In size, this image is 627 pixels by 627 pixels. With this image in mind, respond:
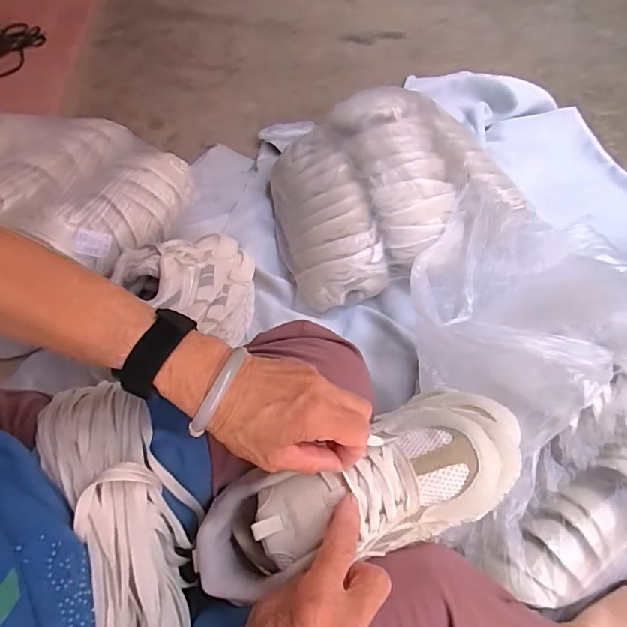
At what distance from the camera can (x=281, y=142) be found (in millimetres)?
1102

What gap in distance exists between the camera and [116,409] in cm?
38.7

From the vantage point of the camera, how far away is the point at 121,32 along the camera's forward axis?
4.700 feet

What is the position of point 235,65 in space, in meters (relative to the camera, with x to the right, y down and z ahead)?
(-0.225, -0.720, 1.296)

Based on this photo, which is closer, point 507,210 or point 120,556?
point 120,556

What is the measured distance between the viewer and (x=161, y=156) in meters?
0.850

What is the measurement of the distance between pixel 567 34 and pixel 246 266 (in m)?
1.225

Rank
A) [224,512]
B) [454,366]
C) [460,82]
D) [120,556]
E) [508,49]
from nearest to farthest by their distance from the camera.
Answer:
1. [120,556]
2. [224,512]
3. [454,366]
4. [460,82]
5. [508,49]

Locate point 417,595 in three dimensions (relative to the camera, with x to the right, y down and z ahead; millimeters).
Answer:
(77, 209, 365)

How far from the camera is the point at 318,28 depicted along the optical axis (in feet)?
4.470

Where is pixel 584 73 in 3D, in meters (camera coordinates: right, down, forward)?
(0.747, -0.663, 1.241)

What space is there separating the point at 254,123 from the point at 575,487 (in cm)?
106.9

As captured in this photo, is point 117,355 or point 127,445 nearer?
point 117,355

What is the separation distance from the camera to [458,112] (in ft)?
3.703

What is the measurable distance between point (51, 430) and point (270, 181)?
0.767 meters

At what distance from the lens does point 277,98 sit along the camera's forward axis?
1223 mm

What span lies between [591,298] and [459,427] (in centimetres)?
41.0

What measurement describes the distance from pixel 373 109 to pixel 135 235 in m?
0.505

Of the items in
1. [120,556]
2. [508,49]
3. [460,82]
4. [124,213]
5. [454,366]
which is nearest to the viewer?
[120,556]

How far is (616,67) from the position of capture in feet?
4.272

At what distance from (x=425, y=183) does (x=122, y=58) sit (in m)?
1.126

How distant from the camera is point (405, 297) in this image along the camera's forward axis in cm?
89.6

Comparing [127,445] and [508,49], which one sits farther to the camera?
[508,49]
